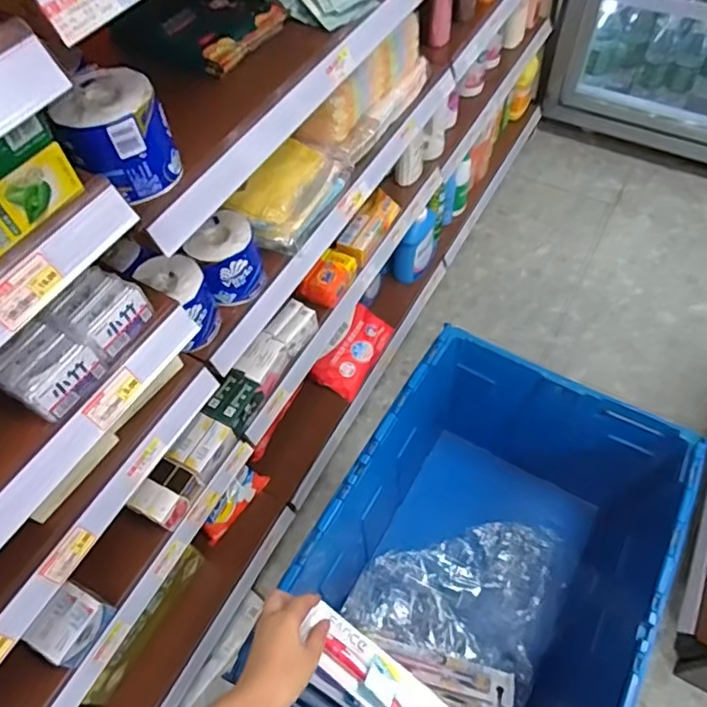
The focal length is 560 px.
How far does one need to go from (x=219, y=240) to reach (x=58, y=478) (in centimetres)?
42.1

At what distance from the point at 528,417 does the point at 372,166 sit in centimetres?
56.0

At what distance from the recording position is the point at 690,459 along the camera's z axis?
0.771m

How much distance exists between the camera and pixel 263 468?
1411 mm

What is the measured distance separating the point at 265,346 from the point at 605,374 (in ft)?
3.716

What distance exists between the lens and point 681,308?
174.7cm

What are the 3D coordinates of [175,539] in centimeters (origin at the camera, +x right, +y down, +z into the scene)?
(-31.3, 32.6, 98.6)

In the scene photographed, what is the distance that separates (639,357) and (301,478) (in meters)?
1.122

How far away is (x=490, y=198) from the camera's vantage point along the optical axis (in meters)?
1.959

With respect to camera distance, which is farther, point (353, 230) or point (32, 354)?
point (353, 230)

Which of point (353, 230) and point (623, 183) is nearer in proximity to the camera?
point (353, 230)

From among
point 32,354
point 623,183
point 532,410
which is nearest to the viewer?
point 32,354

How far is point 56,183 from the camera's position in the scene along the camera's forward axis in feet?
1.745

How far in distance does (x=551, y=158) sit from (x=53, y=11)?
198.8cm

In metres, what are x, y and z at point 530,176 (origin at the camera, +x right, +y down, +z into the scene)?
(0.650, -0.650, 2.057)

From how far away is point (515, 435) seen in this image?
1082 millimetres

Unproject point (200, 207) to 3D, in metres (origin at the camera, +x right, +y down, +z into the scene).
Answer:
(-0.184, -0.176, 0.677)

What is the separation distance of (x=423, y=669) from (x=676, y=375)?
1312 mm

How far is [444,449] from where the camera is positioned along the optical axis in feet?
3.578

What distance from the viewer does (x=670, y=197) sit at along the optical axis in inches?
79.63

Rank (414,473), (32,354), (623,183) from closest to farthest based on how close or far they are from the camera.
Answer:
(32,354) < (414,473) < (623,183)

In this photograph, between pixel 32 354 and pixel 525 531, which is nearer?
pixel 32 354

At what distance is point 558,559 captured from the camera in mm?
950
